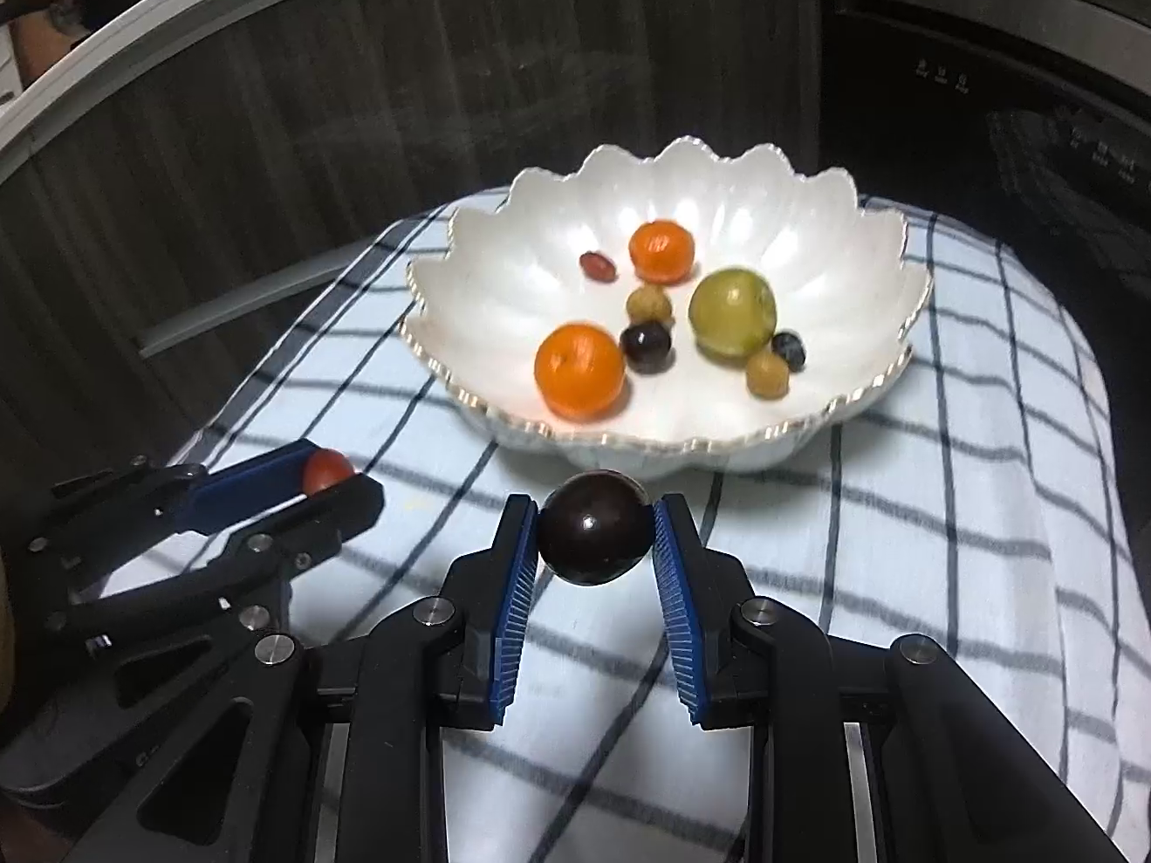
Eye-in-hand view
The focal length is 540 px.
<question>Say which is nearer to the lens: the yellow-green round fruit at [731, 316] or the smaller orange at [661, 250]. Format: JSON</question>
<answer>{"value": "yellow-green round fruit"}</answer>
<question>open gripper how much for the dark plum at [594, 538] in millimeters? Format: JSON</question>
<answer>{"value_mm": 28}</answer>
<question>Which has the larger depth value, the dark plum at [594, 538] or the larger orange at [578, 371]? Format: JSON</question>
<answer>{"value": "larger orange"}</answer>
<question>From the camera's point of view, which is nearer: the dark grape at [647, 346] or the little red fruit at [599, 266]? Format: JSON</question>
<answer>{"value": "dark grape"}</answer>
